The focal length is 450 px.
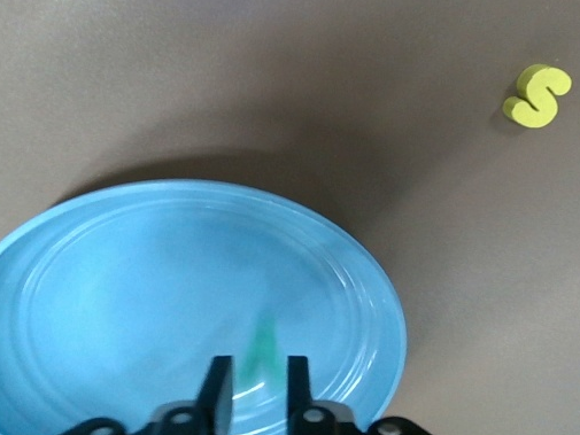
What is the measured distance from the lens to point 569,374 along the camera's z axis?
27.1 centimetres

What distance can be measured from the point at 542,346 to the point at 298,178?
7.13 inches

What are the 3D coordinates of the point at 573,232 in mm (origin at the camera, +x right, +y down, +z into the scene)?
(141, 7, 220)

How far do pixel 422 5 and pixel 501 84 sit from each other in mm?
48

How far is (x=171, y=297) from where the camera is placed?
204mm

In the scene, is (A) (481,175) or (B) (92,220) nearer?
(B) (92,220)

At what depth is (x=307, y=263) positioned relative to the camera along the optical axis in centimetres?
19.8

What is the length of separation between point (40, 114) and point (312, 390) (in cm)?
18.5

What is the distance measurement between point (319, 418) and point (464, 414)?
0.20m

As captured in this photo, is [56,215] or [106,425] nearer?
[106,425]

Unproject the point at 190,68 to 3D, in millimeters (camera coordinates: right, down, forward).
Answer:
(-37, -55, 164)

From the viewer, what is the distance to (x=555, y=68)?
17.9cm

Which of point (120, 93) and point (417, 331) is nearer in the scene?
point (120, 93)

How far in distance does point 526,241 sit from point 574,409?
147 millimetres

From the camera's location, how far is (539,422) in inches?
11.43

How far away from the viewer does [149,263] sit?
19.3cm

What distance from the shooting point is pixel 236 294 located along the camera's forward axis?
206 millimetres

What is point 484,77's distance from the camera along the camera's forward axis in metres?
0.18

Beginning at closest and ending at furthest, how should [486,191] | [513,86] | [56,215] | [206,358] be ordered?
[56,215]
[513,86]
[486,191]
[206,358]

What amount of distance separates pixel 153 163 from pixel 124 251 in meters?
0.04

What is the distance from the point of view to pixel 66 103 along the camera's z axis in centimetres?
16.5

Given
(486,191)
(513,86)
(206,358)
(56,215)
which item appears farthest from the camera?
(206,358)

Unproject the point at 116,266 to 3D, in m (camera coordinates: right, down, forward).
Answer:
(-0.075, 0.021, 0.192)
